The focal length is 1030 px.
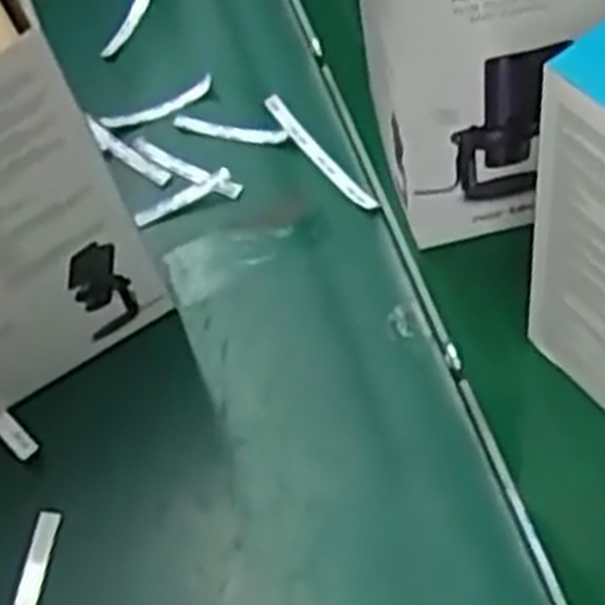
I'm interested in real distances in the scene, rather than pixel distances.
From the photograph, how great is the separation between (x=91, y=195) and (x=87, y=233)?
2.5 centimetres

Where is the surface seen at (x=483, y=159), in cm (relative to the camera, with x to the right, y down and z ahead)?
(10.6, -8.3, 59.3)

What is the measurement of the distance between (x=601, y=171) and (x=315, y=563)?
0.25 metres

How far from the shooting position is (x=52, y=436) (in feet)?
2.00

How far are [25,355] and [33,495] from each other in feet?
0.24

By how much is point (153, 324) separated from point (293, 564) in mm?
172

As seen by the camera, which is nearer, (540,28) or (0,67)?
(0,67)

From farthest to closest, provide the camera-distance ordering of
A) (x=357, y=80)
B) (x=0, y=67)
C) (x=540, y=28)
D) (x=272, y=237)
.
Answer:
(x=357, y=80), (x=272, y=237), (x=540, y=28), (x=0, y=67)

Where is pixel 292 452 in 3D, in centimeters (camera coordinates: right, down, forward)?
(-0.4, 8.0, 59.0)

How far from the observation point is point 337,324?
0.63 metres

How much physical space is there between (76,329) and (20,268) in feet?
0.24

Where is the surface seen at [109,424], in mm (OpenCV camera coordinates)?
(-105, 65, 617)

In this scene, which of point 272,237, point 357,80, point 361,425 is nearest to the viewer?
point 361,425

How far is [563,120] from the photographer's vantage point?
1.383 feet

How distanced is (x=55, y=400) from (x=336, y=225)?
0.631 ft

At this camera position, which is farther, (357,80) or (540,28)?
(357,80)

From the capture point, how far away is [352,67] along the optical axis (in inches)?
30.36

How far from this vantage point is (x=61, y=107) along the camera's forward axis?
483 millimetres

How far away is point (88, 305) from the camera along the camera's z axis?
1.970ft

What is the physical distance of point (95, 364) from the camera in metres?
0.63

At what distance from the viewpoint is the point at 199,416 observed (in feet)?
2.02

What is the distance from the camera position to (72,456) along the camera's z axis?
1.979ft
